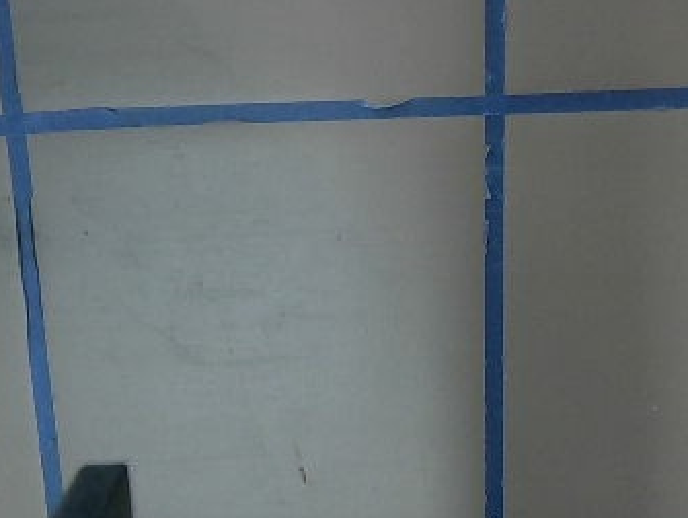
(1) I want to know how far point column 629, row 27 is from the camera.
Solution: Point column 629, row 27 sits about 459 mm away.
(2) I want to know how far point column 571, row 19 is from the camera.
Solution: Point column 571, row 19 sits about 459 mm away.
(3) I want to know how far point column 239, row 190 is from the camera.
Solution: Point column 239, row 190 sits about 478 mm away.
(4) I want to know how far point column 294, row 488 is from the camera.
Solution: Point column 294, row 488 sits about 495 mm away.
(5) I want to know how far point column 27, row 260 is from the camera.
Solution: Point column 27, row 260 sits about 488 mm away.
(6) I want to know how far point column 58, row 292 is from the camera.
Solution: Point column 58, row 292 sits about 490 mm away.
